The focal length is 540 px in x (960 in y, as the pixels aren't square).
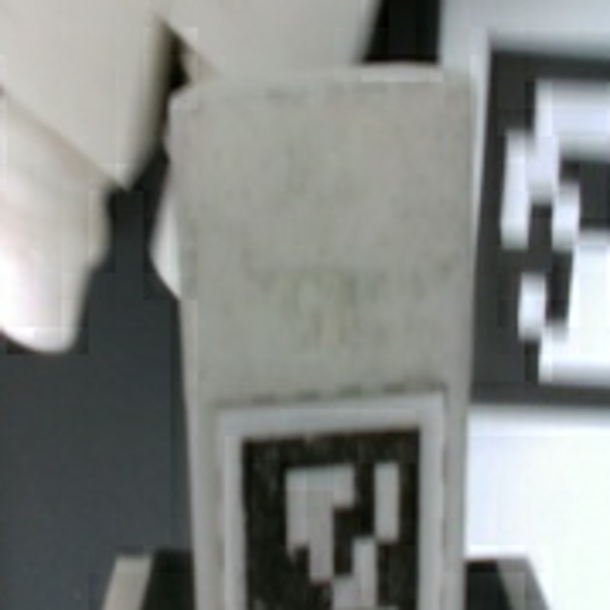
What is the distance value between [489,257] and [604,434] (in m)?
0.042

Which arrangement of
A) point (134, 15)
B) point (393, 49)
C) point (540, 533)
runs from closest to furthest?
point (134, 15)
point (393, 49)
point (540, 533)

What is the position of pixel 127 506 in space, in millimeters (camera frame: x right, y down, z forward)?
(-44, 28, 131)

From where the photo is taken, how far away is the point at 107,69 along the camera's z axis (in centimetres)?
8.5

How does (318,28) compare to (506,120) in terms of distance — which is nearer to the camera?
(318,28)

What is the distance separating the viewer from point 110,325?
123 millimetres

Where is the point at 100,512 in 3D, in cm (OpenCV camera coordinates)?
(-5.0, 2.9, 13.1)

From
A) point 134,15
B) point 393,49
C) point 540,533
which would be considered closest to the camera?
point 134,15

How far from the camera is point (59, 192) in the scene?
0.305 ft

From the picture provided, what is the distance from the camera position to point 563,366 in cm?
13.3

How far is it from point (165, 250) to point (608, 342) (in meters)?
0.105

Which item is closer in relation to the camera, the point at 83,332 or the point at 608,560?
the point at 83,332

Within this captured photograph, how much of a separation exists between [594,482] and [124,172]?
12.1cm

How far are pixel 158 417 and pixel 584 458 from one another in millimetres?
106

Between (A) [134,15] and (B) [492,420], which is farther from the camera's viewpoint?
(B) [492,420]

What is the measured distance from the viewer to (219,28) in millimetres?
85

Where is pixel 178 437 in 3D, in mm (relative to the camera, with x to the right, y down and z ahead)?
(-31, 18, 129)

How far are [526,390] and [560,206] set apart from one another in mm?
26

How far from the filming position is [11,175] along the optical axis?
0.091m

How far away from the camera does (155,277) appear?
122 mm

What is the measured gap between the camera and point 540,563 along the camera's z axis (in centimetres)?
14.3

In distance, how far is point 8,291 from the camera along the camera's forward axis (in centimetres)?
9.5

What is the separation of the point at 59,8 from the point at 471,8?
0.269ft
